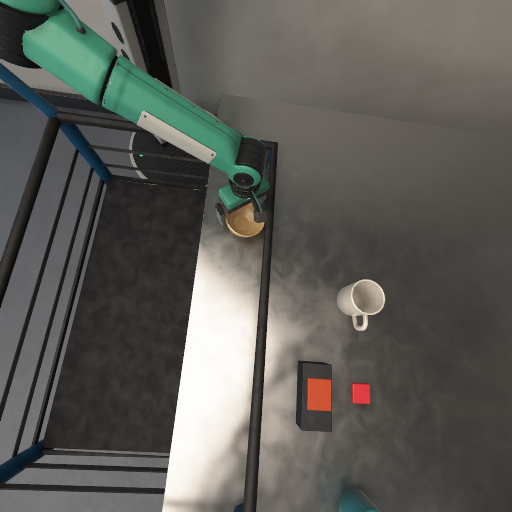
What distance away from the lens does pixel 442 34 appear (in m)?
1.251

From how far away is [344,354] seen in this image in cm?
70.0

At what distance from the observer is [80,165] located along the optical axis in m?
1.731

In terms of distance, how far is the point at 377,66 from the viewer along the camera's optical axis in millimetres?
1419

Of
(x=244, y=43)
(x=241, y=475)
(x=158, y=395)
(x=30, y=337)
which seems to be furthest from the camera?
(x=30, y=337)

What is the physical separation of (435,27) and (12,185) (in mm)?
2385

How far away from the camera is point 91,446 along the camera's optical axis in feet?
2.648

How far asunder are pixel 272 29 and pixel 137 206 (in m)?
1.055

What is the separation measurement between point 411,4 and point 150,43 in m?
1.086

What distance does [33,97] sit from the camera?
674 mm

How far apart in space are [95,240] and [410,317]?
1033 mm

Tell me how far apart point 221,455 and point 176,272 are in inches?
22.15

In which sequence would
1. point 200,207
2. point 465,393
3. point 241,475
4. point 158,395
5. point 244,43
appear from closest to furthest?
1. point 241,475
2. point 465,393
3. point 158,395
4. point 200,207
5. point 244,43

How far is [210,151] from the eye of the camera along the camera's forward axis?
470mm

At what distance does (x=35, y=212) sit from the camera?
1.624 meters

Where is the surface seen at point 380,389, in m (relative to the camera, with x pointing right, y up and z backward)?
(0.312, -0.335, -0.687)

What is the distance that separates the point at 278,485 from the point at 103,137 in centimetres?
204.4

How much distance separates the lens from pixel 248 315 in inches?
27.54

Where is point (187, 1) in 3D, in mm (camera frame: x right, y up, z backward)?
(-300, 1116, -1202)

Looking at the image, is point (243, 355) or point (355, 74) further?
point (355, 74)

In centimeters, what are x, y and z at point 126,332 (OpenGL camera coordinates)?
(-42.4, -25.1, -89.8)

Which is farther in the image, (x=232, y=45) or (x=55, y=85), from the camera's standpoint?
(x=55, y=85)

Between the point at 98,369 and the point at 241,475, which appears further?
the point at 98,369
